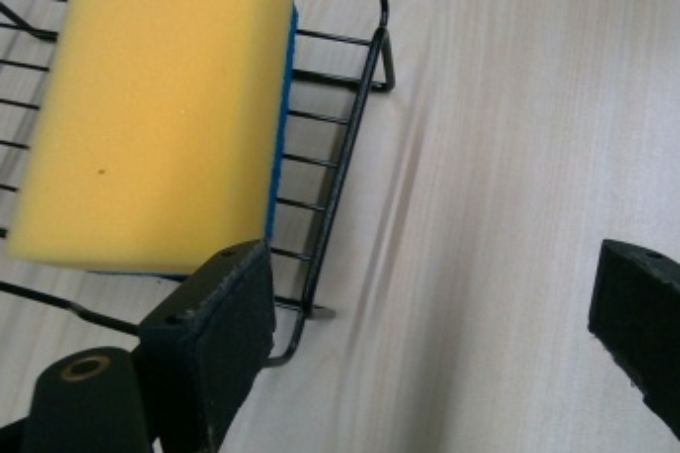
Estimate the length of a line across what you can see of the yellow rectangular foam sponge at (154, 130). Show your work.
Physical span: about 7.3 cm
Edge pixels: (40, 116), (276, 145)
Apparent span = sqrt((276 - 40)^2 + (145 - 116)^2) = 238 px
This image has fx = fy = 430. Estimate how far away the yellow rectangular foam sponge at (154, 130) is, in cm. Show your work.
Depth = focal length * physical span / apparent span = 430 * 7.3 / 238 = 13.2 cm
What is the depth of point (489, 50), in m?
0.20
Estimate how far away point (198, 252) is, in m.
0.12
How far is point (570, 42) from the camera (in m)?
0.20
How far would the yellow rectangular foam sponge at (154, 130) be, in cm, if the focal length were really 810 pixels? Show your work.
Depth = focal length * physical span / apparent span = 810 * 7.3 / 238 = 24.8 cm
